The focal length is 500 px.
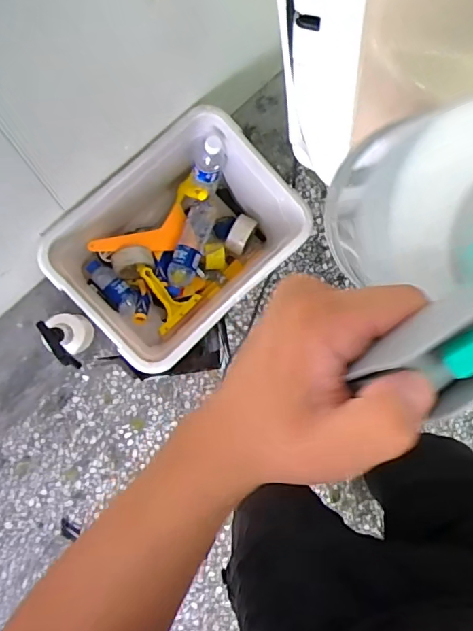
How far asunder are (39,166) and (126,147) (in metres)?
0.20

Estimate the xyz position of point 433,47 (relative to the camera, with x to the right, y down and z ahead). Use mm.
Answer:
(152, -205, 381)

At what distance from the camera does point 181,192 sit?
1067mm

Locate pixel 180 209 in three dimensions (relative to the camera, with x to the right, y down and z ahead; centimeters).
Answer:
(-12.5, -23.5, 110.5)

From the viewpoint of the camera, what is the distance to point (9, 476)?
106.7 cm

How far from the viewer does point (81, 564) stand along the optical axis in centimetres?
22.5

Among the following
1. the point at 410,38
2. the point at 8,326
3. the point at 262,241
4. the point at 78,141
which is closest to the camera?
the point at 410,38

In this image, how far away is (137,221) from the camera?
109.2 cm

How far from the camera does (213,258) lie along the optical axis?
112.2cm

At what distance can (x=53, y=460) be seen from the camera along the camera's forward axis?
3.536 ft

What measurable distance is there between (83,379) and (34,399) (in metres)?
0.11

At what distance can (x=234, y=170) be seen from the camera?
1019 millimetres

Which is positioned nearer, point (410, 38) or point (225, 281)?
point (410, 38)

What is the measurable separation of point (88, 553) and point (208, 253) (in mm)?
923

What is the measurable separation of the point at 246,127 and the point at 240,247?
1.011 feet

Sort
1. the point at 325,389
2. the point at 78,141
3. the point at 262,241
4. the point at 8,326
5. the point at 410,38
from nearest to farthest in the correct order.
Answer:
the point at 325,389, the point at 410,38, the point at 78,141, the point at 8,326, the point at 262,241

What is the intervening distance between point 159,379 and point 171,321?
0.469 ft

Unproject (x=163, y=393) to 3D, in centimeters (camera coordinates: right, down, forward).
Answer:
(-16.6, 17.7, 112.7)

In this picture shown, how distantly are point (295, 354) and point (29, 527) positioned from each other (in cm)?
110.7

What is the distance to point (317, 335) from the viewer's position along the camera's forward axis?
0.576 feet

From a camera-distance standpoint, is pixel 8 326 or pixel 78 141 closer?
pixel 78 141

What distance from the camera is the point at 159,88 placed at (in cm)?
92.0

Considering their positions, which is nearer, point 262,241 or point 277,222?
point 277,222
